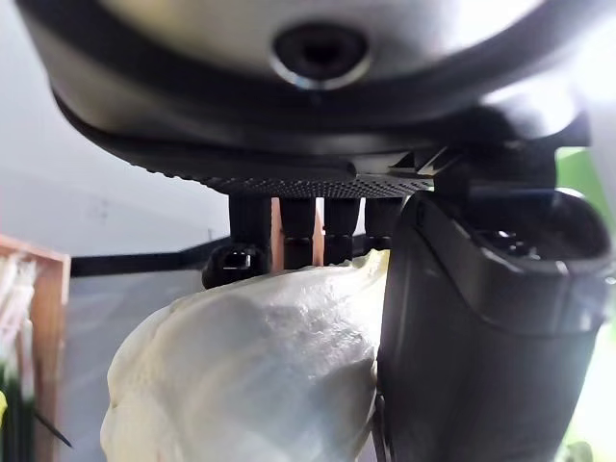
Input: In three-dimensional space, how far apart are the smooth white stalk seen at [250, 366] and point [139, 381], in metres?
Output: about 0.031 m
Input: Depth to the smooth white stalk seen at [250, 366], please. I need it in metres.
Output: about 0.082 m
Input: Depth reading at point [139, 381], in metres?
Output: about 0.080 m
